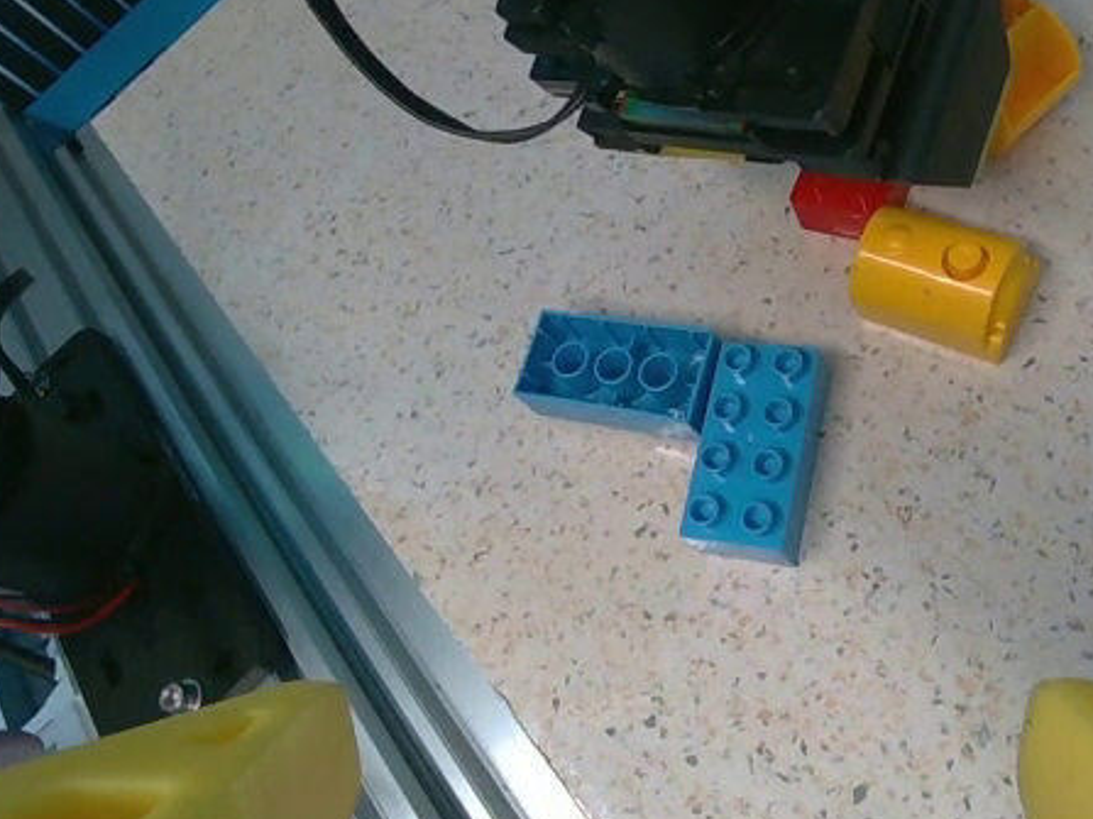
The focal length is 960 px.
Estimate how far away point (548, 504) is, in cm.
32.0
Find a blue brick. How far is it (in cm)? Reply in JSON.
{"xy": [747, 509], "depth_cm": 27.3}
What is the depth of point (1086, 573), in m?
0.257
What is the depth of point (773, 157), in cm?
22.8
